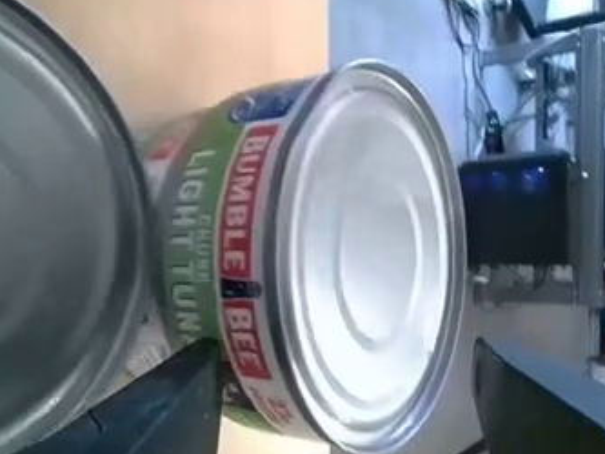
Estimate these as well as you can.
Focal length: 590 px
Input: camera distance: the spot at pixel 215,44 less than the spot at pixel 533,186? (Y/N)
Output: Y
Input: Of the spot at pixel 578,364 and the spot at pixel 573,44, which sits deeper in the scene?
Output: spot at pixel 578,364
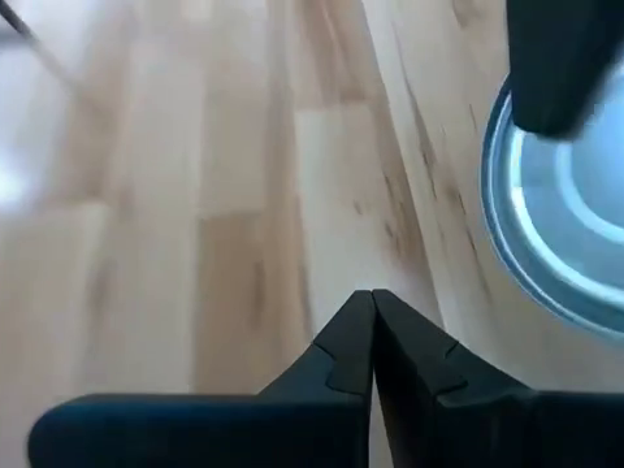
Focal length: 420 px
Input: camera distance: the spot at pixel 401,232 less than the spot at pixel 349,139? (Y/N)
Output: Y
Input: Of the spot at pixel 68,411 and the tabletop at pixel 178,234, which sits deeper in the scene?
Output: tabletop at pixel 178,234
